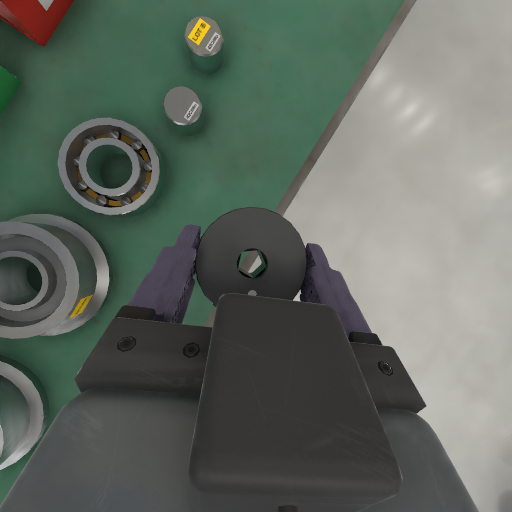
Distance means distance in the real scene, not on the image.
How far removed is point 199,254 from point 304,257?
2.62 inches

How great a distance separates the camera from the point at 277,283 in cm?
14.4

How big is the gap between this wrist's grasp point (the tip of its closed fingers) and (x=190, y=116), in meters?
0.202

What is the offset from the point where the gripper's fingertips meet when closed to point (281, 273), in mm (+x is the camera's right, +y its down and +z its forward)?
(19, 15, -15)

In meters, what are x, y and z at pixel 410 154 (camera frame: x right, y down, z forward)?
(0.852, -0.560, 1.229)

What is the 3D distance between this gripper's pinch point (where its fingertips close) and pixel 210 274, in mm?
35

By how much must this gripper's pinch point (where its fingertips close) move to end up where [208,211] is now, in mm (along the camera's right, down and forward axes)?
(-60, -56, 139)

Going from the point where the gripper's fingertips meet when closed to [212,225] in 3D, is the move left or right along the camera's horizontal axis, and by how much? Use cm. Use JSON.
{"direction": "left", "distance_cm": 2.4}

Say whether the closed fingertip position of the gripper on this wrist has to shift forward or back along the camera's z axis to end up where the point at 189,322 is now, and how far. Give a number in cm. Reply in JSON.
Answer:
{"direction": "forward", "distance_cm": 14.5}

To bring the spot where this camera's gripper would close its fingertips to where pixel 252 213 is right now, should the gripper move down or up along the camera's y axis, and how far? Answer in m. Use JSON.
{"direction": "up", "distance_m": 0.023}

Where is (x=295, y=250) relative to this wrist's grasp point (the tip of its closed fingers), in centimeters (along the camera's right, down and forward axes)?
(2.8, 0.0, -1.5)

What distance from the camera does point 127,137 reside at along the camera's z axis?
267mm

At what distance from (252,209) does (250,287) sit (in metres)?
0.049

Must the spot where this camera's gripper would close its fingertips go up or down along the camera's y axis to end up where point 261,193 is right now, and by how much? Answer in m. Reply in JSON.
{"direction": "up", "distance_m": 0.082}

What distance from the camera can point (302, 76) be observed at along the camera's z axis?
11.84 inches

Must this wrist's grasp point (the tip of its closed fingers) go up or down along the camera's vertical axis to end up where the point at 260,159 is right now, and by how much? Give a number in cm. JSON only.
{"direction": "up", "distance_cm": 12.7}

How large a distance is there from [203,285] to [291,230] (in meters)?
0.065

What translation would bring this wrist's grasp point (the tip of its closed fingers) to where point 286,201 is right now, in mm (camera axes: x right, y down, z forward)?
(46, -73, 154)

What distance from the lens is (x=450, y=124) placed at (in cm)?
124.6

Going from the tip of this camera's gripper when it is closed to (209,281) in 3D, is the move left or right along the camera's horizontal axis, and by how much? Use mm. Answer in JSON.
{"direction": "left", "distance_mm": 26}
